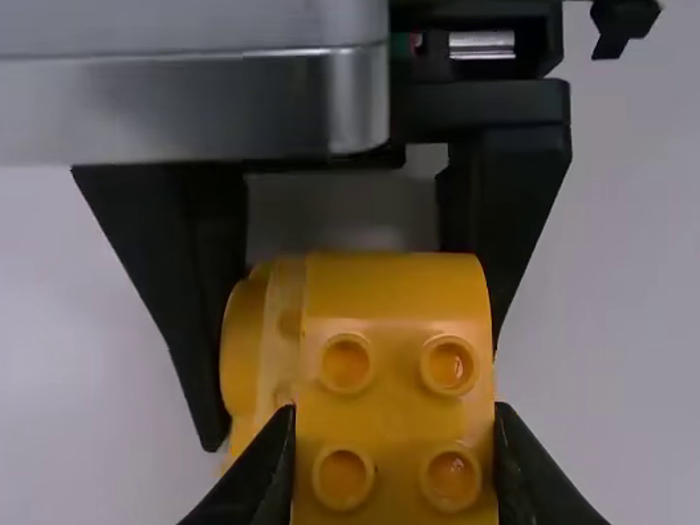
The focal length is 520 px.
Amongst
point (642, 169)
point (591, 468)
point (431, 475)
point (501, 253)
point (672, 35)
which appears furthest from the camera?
point (672, 35)

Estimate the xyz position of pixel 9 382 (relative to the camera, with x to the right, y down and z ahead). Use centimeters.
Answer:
(-9.8, 3.5, 15.6)

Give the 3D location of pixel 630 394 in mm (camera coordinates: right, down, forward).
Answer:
(82, 39, 147)

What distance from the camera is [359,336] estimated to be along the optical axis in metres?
0.086

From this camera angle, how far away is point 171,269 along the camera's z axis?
0.370 ft

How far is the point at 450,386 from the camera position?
0.084 metres

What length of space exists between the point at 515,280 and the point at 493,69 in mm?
45

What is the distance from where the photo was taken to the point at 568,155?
0.319 ft

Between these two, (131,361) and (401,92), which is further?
(131,361)

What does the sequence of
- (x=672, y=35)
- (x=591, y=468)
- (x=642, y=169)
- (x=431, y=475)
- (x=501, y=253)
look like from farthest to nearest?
(x=672, y=35), (x=642, y=169), (x=591, y=468), (x=501, y=253), (x=431, y=475)

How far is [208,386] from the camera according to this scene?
12.7 cm

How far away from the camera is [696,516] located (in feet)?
0.444

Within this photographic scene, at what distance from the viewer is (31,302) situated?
164 millimetres

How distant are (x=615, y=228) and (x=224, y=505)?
151mm

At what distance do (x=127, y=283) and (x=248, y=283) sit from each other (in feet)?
0.191

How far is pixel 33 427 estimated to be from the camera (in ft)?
0.494

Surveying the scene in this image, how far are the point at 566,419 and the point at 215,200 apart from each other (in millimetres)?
113

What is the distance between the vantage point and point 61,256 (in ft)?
0.554

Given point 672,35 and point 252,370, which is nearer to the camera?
point 252,370

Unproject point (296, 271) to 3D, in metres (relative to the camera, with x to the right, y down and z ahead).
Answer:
(-0.011, 0.002, 0.108)

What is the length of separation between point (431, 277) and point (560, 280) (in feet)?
0.277

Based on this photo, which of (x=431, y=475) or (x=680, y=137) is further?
(x=680, y=137)
